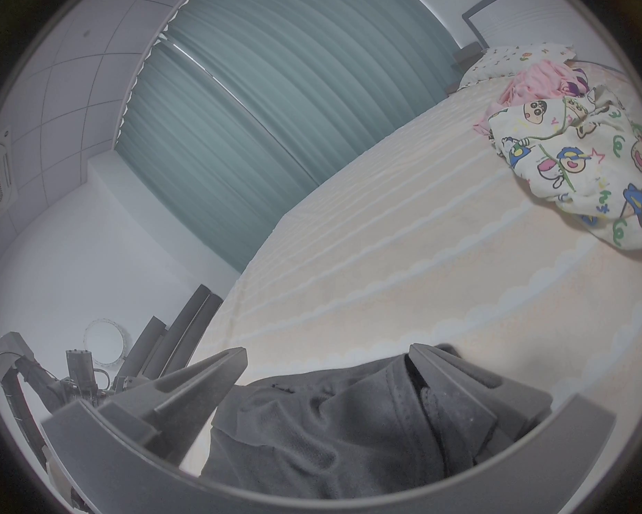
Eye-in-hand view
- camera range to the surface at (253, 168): 1.492 m
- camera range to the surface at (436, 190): 0.239 m
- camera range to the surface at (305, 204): 1.035 m
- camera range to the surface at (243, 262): 2.241 m
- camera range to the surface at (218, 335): 0.481 m
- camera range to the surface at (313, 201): 0.909 m
